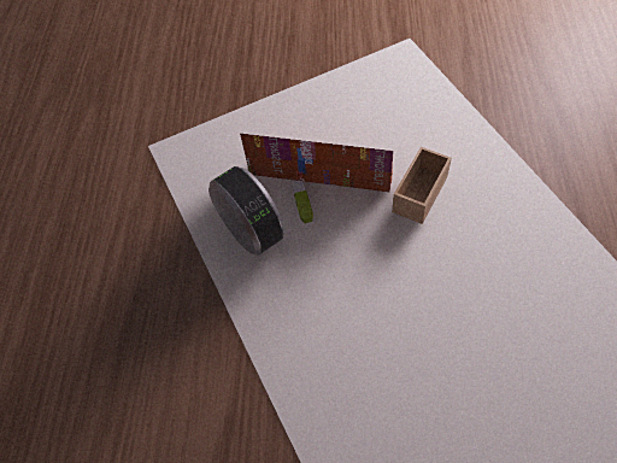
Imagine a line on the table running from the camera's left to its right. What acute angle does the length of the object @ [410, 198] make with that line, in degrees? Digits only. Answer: 61
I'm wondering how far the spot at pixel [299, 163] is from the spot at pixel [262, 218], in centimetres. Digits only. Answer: 10
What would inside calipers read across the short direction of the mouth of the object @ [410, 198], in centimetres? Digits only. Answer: 3
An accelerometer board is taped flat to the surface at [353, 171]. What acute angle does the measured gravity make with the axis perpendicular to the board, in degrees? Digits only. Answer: 90
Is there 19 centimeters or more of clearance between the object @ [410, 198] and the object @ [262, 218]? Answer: No.
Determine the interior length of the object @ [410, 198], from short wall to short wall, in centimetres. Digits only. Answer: 6
